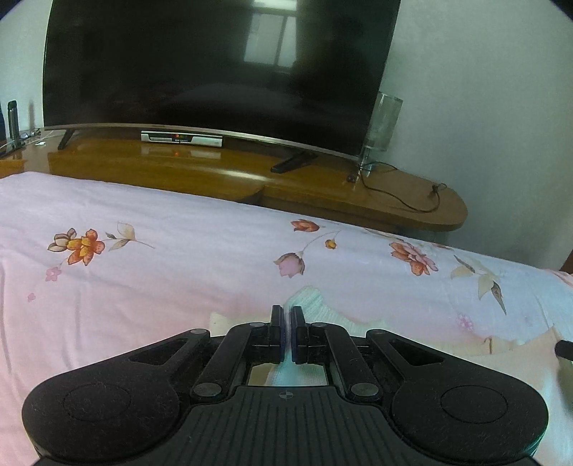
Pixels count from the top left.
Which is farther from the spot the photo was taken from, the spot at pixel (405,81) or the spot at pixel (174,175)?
My answer is the spot at pixel (405,81).
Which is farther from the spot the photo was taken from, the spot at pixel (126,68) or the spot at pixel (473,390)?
My answer is the spot at pixel (126,68).
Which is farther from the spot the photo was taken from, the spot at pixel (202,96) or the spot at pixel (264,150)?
My answer is the spot at pixel (264,150).
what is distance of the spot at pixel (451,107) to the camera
I'd say 79.6cm.
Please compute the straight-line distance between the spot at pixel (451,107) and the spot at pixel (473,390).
Close to 112.3cm.
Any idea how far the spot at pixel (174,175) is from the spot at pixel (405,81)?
That's roughly 85.0cm.
